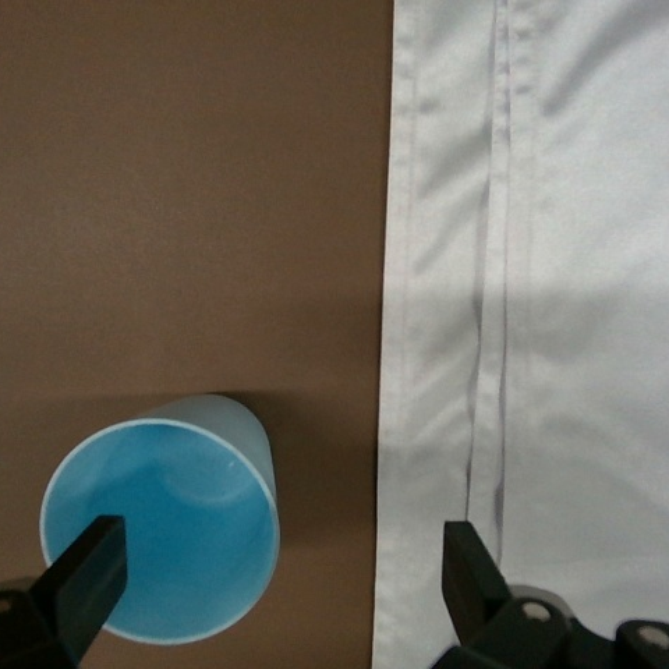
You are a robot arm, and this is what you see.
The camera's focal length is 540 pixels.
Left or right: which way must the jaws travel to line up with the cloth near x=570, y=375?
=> Looks like right.
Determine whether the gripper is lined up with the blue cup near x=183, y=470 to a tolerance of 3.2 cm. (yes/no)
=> no
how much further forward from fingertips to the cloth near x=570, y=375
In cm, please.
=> The cloth near x=570, y=375 is 8.7 cm ahead.
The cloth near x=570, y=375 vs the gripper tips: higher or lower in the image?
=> The cloth near x=570, y=375 is higher in the image.
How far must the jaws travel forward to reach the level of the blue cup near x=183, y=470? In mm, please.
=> 90 mm from the fingertips.
